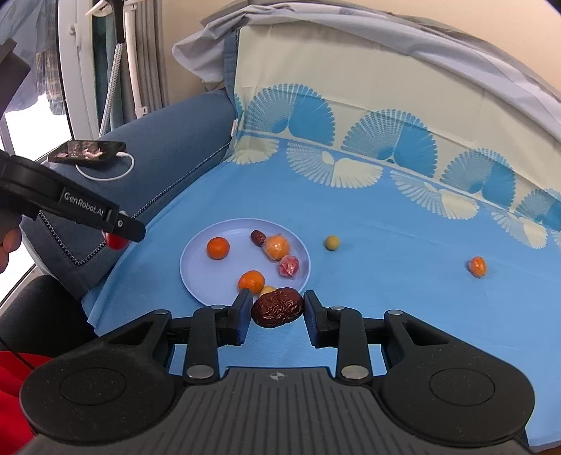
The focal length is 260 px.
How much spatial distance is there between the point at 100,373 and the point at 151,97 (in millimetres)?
1132

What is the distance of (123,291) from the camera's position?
34.2cm

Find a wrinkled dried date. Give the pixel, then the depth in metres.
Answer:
(278, 308), 0.127 metres

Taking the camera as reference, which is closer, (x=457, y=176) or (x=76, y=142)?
(x=76, y=142)

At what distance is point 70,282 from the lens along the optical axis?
0.291m

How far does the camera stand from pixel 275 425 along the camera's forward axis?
0.040m

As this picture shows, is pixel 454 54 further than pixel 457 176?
No

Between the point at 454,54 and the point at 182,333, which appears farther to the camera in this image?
the point at 454,54

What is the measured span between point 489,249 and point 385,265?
299 mm

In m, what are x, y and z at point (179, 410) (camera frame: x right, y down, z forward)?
(-0.020, 0.036, 0.042)

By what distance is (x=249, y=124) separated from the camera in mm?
707

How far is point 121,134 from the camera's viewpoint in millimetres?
430

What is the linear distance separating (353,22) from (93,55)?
91.4 cm

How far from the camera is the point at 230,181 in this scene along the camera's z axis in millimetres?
601

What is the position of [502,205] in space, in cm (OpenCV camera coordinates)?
(67.4, -8.8, 57.4)

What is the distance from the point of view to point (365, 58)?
53.9cm

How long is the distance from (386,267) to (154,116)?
23.29 inches

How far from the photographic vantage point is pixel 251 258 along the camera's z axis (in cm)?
41.6
